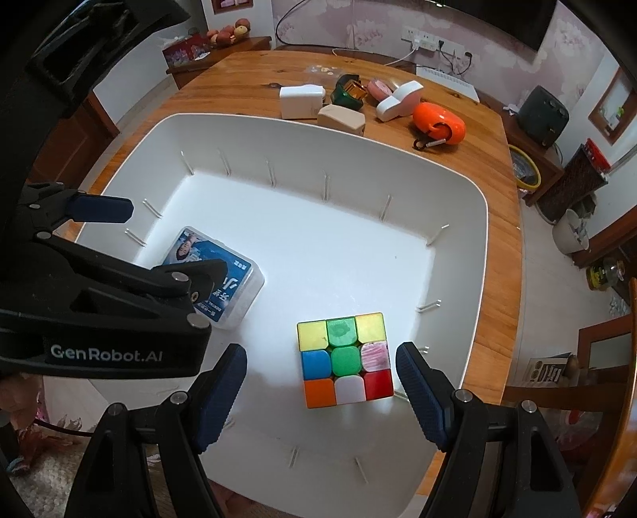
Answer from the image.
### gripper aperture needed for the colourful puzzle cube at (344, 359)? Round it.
approx. 5 cm

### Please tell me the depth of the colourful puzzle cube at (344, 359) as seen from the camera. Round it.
approx. 14 cm

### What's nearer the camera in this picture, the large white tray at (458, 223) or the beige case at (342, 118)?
the large white tray

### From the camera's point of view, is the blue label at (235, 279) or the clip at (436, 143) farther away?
the clip

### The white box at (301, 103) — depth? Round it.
approx. 25 cm

